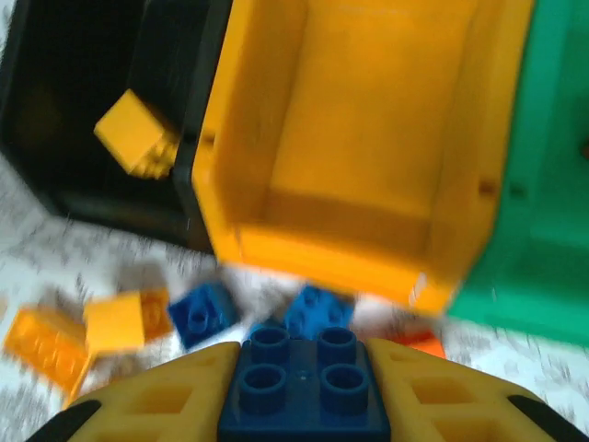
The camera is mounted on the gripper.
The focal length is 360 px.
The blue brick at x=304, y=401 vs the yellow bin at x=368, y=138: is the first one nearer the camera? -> Yes
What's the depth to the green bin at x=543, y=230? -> The depth is 7.6 in.
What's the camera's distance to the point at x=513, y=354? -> It's 7.7 in away.
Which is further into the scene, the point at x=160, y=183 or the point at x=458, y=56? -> Looks like the point at x=160, y=183.
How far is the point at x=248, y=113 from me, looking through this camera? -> The point at x=248, y=113 sits about 6.8 in away.
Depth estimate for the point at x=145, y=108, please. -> The point at x=145, y=108 sits about 8.7 in away.
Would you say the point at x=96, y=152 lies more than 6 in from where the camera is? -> Yes
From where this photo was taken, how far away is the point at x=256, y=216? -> About 8.4 in.
